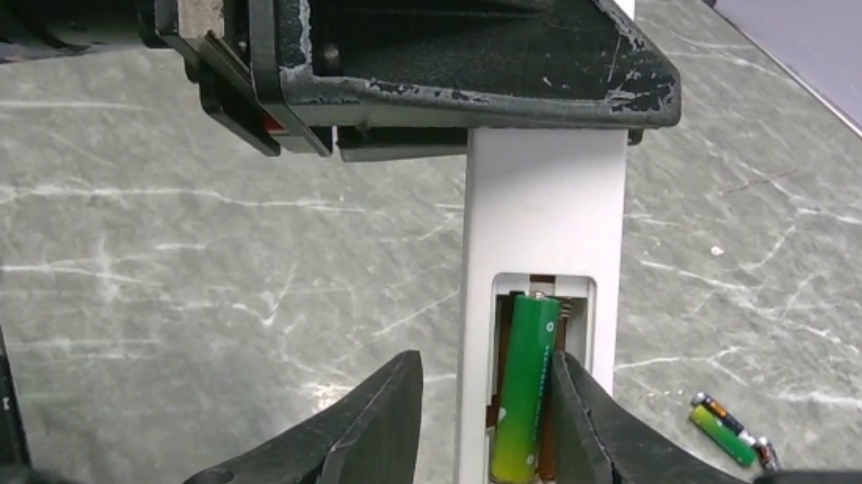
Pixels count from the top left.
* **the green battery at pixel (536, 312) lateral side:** Right.
